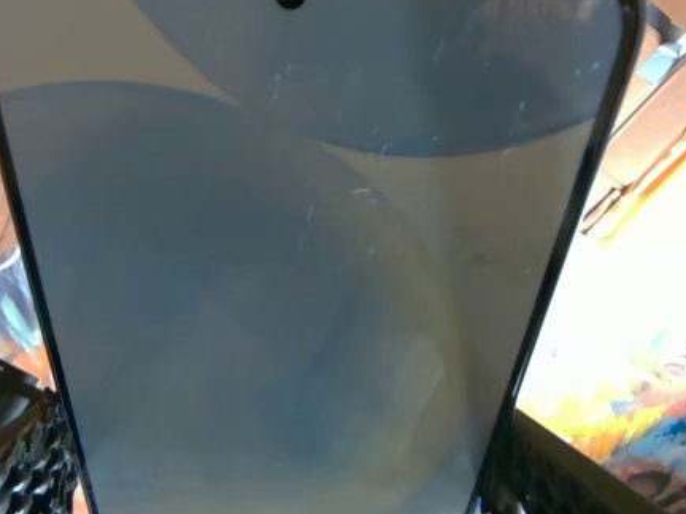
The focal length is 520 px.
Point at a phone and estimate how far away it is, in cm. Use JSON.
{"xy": [299, 132], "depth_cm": 6.5}
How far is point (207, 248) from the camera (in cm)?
7.3
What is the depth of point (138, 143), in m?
0.066
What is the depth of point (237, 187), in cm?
6.8
